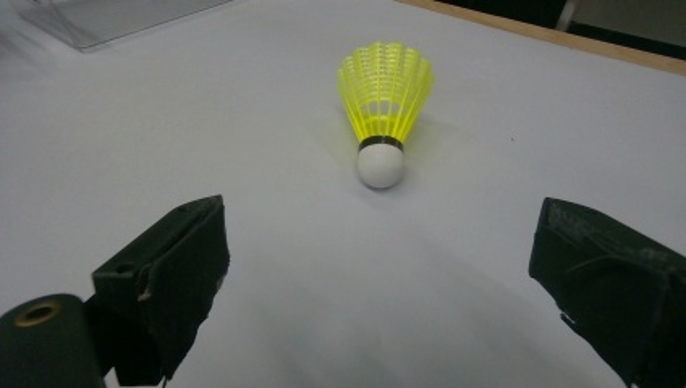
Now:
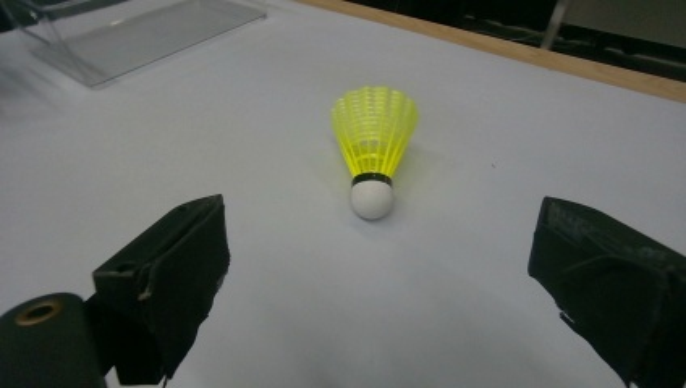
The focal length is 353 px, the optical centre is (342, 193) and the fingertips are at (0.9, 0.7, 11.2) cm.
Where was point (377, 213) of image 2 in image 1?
[386, 181]
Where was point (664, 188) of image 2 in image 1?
out of view
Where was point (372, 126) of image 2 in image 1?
[384, 86]
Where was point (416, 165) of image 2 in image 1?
[428, 136]
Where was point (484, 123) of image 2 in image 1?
[501, 97]
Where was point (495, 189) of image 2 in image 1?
[513, 164]
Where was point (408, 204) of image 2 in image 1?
[419, 175]
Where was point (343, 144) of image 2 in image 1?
[350, 106]
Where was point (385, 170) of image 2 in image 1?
[397, 134]
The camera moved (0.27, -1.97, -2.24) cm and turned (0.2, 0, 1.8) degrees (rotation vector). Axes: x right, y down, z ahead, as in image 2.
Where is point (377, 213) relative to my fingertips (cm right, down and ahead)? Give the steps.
In image 1: (386, 181)
Lens distortion: small
Without the rotation = (386, 181) rotated by (-0.2, 0, -1.8) degrees = (386, 181)
Parallax in y = 181 - 213 = -32 px
Pixels from centre = 181 - 193 = -12 px
Depth = (focal length × move down - pixels from centre × move ahead) / parallax = (353 × (-1.97) - (-12) × (-2.24)) / (-32) = (-695.41 - 26.88) / (-32) = -722.29 / (-32) = 22.6 cm
Right of the camera = (x - centre x) × depth / focal length = (377 - 342) × 22.6 / 353 = 2.2 cm
Down from the camera = (y - centre y) × depth / focal length = (213 - 193) × 22.6 / 353 = 1.3 cm
From the fingertips = (right, down, depth) - fingertips = (2.2, 1.3, 22.6) - (0.9, 0.7, 11.2) = (1.3, 0.6, 11.4) cm
Between the fingers? no
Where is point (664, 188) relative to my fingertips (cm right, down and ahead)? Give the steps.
In image 1: out of view, so can't triangulate
Estimated depth ≈ 24.5 cm
Right of the camera ≈ 22.6 cm
Down from the camera ≈ -0.4 cm
From the fingertips = (right, down, depth) - fingertips = (22.6, -0.4, 24.5) - (0.9, 0.7, 11.2) = (21.7, -1.1, 13.3) cm
Between the fingers? no
